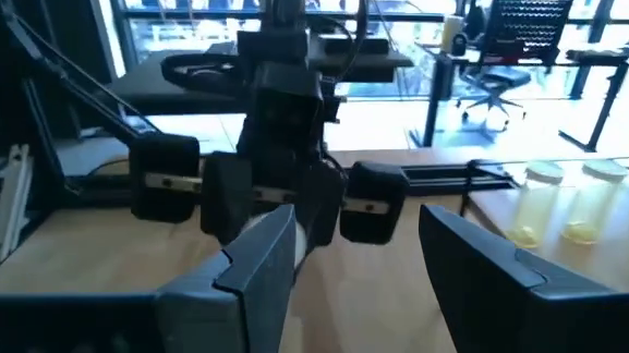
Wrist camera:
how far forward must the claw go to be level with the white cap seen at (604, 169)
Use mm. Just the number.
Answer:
128
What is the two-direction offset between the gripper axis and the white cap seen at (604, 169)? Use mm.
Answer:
right 179, down 36
